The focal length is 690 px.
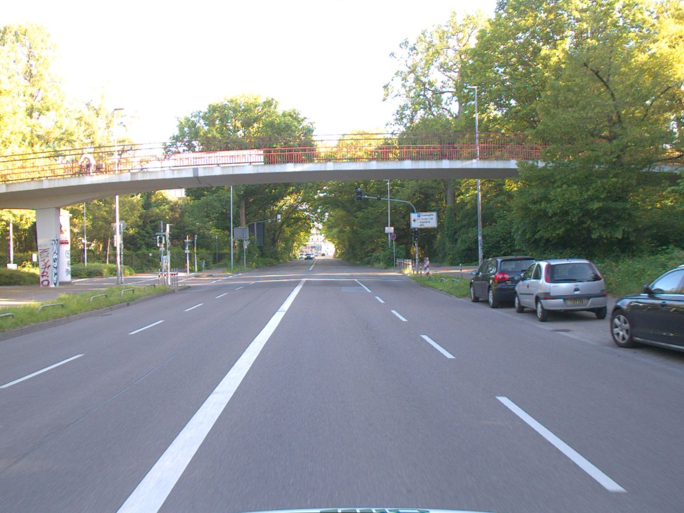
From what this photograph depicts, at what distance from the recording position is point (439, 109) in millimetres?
67422

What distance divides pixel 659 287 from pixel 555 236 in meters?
16.4

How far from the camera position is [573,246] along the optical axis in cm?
2997

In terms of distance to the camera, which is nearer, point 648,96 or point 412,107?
point 648,96

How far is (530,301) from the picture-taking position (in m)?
18.1

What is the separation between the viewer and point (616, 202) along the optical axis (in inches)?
933

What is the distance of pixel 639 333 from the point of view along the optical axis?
1195 centimetres

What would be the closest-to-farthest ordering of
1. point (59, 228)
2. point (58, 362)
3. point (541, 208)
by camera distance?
point (58, 362) → point (541, 208) → point (59, 228)

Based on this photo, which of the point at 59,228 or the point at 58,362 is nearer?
the point at 58,362

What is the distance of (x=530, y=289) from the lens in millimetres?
17455

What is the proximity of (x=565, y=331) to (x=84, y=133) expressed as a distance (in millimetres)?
61117

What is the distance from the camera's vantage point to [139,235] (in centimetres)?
7453

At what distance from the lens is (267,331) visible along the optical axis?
13.6 m

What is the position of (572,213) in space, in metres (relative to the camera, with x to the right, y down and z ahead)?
(8.41, -1.51, 25.22)

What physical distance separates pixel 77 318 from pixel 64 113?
197 feet

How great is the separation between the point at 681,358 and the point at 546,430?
5.61 m

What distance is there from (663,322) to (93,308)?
17.1 metres

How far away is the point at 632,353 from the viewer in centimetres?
1128

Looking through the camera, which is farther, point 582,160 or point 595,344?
point 582,160

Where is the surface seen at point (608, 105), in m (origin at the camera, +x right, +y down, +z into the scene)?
(9.54, -5.16, 24.71)

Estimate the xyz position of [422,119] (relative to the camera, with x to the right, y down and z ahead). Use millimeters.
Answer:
(7760, -12692, 66814)

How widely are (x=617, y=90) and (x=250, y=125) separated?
190 feet

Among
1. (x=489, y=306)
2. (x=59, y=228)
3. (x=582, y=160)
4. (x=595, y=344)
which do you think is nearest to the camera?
(x=595, y=344)
